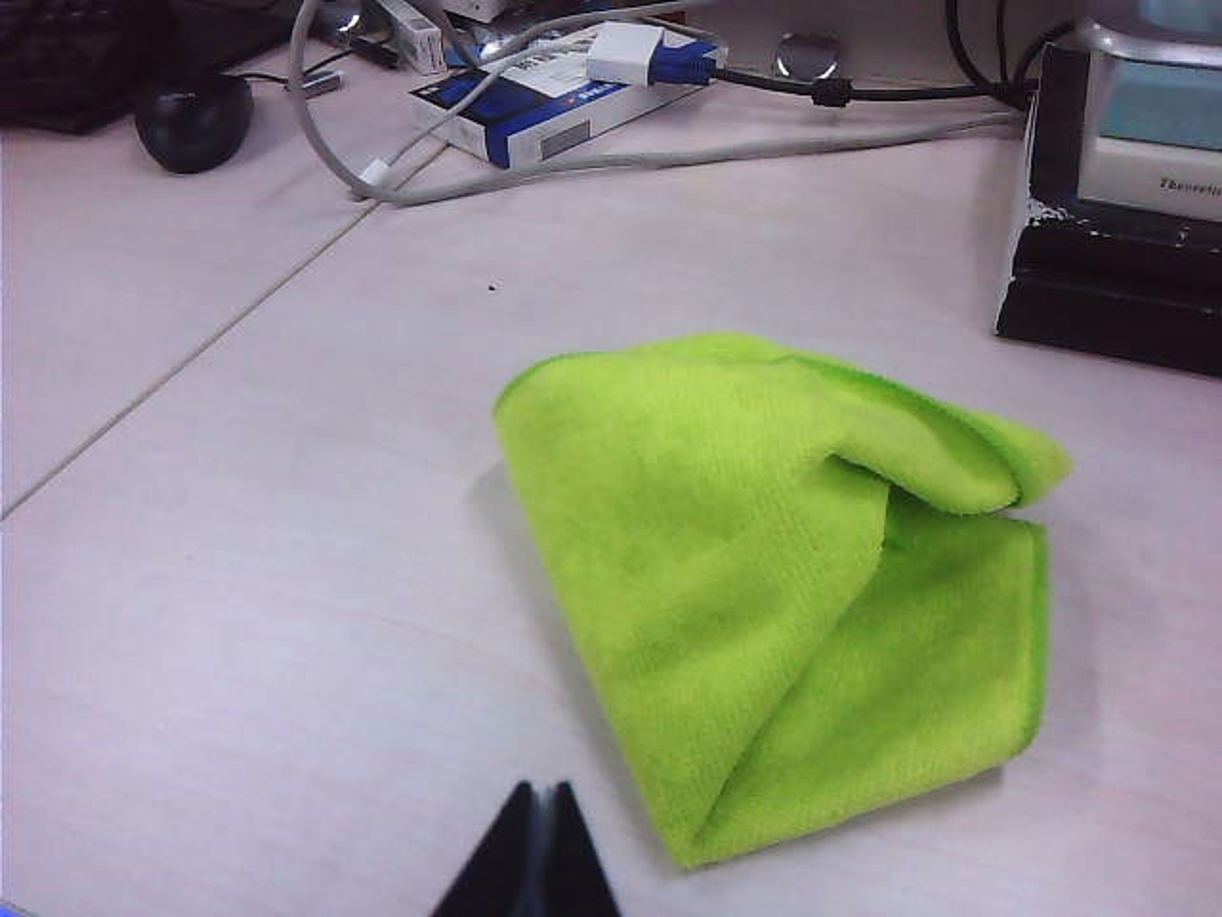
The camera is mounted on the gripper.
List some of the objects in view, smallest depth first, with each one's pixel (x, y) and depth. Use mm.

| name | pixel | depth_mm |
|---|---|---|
| green cloth | [793, 593] | 211 |
| black computer mouse | [197, 125] | 506 |
| blue and white box | [545, 106] | 514 |
| black cable | [825, 92] | 528 |
| black keyboard | [56, 56] | 549 |

